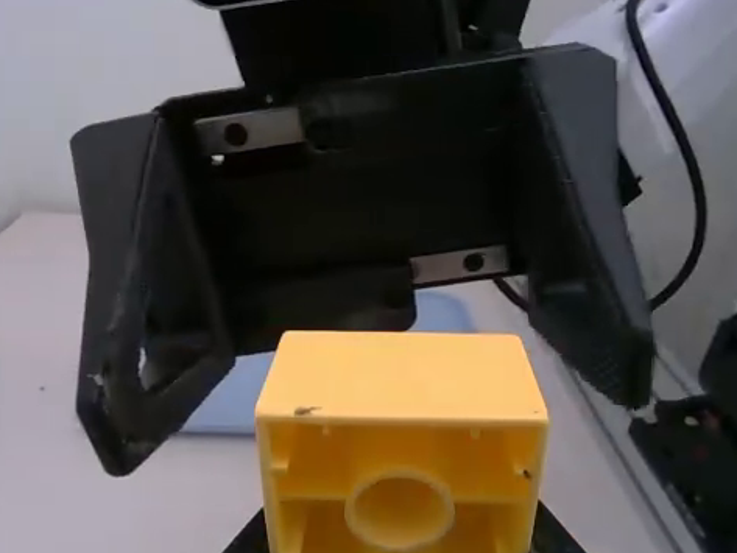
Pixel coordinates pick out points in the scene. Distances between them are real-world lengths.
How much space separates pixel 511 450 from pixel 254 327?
0.357ft

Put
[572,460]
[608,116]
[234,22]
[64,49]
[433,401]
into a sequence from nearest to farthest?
[433,401], [608,116], [234,22], [572,460], [64,49]

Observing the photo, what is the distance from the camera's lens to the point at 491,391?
7.0 centimetres

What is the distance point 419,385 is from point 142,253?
0.062m

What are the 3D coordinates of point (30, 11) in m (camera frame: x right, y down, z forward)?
(-0.402, -0.314, 0.752)

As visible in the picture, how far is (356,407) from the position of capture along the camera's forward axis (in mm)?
68

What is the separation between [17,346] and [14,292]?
11.4 cm

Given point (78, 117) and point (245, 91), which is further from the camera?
point (78, 117)

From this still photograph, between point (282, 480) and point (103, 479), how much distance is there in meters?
0.451

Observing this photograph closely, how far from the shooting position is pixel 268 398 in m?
0.070

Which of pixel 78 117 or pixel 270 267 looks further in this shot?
pixel 78 117

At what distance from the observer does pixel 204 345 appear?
5.53 inches

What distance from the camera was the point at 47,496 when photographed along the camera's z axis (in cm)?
43.7

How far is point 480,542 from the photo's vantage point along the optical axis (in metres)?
0.076

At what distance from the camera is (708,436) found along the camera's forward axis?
0.493 metres

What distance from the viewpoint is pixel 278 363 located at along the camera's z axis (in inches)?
3.02

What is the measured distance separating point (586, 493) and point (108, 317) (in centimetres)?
50.1

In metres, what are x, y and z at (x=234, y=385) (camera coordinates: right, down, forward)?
(-0.124, 0.102, 0.566)

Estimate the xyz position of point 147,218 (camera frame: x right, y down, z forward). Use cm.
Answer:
(-4.1, -1.1, 11.6)

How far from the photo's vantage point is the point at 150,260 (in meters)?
0.114

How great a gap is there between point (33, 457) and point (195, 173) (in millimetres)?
417

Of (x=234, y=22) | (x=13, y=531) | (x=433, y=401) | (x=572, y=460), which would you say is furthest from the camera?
(x=572, y=460)

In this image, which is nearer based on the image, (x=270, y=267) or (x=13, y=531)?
(x=270, y=267)
